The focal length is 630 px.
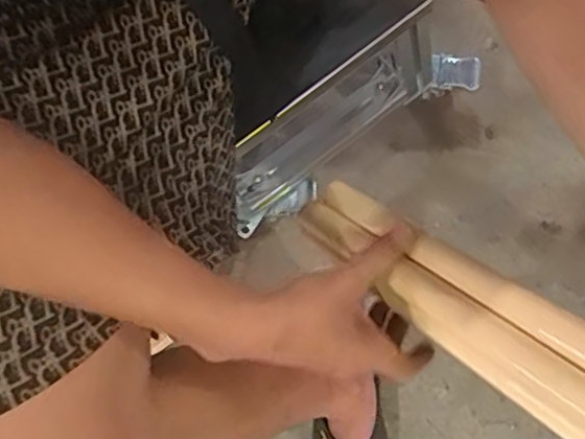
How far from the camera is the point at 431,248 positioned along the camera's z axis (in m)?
0.477

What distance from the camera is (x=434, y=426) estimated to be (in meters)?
0.830

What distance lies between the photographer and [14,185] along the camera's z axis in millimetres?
371

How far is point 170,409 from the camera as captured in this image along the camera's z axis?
1.671 ft

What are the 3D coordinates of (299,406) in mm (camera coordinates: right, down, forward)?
(14, 183, 678)

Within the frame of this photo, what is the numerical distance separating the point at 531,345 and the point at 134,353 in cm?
26.1

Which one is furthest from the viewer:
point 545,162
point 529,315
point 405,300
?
point 545,162

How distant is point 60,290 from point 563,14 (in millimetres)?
301

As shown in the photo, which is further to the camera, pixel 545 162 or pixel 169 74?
pixel 545 162

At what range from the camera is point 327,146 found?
2.467 feet

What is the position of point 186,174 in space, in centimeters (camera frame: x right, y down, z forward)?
(-7.3, -3.6, 48.0)

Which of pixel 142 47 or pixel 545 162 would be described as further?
pixel 545 162

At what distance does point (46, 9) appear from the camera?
0.433 meters

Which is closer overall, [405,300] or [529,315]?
[529,315]

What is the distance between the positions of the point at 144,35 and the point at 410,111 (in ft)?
1.687

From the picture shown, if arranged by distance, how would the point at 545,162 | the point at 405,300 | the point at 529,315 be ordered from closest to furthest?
the point at 529,315 < the point at 405,300 < the point at 545,162

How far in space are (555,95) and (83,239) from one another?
0.888ft

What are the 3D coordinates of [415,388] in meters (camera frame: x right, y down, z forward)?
(0.165, 0.215, 0.840)

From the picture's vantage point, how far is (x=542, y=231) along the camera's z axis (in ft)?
2.666

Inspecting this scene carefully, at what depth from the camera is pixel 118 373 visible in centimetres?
44.7

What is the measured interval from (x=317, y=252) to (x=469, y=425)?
30.0 cm

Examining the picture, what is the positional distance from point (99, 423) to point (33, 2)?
0.268m

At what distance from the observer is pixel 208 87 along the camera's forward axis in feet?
1.508
